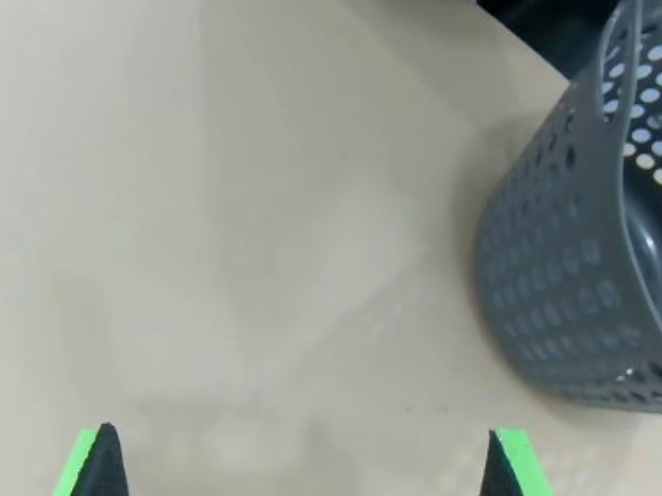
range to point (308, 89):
47.6 centimetres
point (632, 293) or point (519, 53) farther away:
point (519, 53)
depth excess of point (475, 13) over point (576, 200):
23.7 centimetres
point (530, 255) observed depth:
35.9 centimetres
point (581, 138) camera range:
29.0 centimetres
